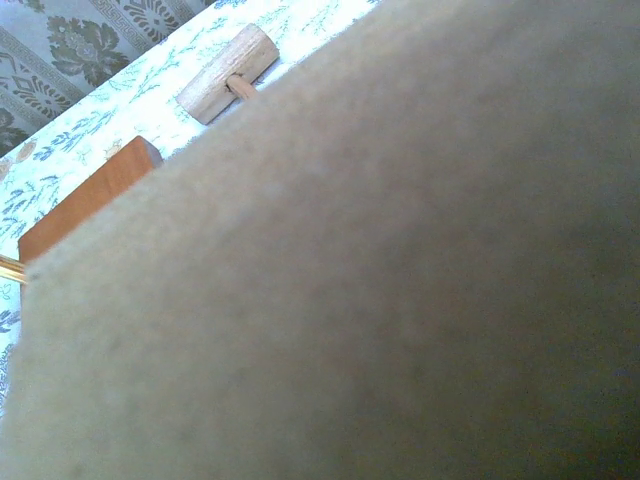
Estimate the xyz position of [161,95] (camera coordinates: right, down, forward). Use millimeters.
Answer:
(-133, -119, 318)

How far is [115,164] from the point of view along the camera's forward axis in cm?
26.7

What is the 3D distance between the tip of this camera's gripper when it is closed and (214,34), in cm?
32.4

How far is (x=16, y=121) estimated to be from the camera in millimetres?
398

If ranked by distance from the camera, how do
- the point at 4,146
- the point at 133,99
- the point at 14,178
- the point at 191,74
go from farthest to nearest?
the point at 4,146
the point at 14,178
the point at 133,99
the point at 191,74

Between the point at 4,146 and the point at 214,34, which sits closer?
the point at 214,34

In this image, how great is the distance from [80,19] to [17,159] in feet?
0.499

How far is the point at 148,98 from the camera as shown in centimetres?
32.5

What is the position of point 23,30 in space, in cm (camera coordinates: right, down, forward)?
(-26.3, -18.4, 33.9)

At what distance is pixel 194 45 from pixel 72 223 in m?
0.180

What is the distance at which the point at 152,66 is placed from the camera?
1.135ft

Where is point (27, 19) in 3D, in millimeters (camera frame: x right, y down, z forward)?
(-256, -191, 334)

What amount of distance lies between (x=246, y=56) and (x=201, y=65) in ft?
0.267

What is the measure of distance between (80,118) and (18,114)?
0.088 m

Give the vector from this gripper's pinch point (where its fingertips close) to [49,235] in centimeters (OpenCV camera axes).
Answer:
(-19.0, -3.8, 17.1)

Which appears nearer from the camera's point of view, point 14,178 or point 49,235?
point 49,235

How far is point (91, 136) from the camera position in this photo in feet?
1.114

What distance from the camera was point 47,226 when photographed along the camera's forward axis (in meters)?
0.271

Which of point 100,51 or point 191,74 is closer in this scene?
point 191,74

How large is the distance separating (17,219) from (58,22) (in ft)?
0.583

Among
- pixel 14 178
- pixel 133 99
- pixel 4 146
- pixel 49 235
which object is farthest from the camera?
pixel 4 146

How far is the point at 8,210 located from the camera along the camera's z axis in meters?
0.347

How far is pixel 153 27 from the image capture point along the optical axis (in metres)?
0.366

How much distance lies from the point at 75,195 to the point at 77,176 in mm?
60

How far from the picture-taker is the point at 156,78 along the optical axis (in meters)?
0.334
